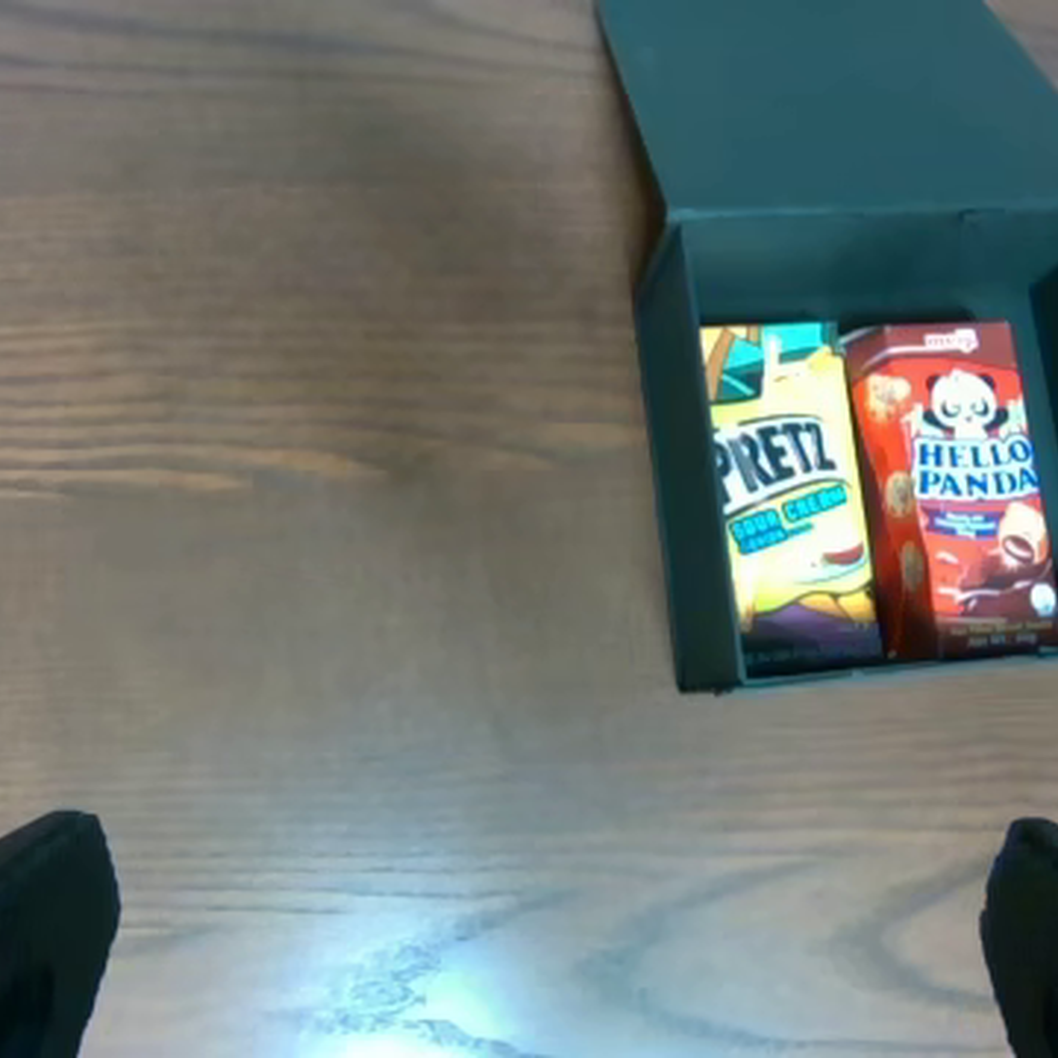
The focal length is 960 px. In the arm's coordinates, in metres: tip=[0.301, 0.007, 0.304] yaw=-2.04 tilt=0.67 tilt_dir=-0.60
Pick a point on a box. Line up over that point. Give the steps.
Box: at (897, 189)
Going straight down, the gripper lands at: (465, 764)
Offset right in the image ≈ 0.167 m
Offset up in the image ≈ 0.228 m
Image right, in the arm's axes = (cos(yaw), sin(yaw)) = (cos(-2.04), sin(-2.04)) = (-0.452, -0.892)
Image up, in the arm's axes = (-sin(yaw), cos(yaw)) = (0.892, -0.452)
Move = offset right × image right + offset up × image up = 0.167 × (-0.452, -0.892) + 0.228 × (0.892, -0.452) = (0.128, -0.252) m
Target = tip + move = (0.301, 0.007) + (0.128, -0.252) = (0.429, -0.245) m
Length of the move = √(0.128² + (-0.252)²) = 0.283 m
Lined up already (within 0.02 m)? 0.283 ≥ 0.02, so no
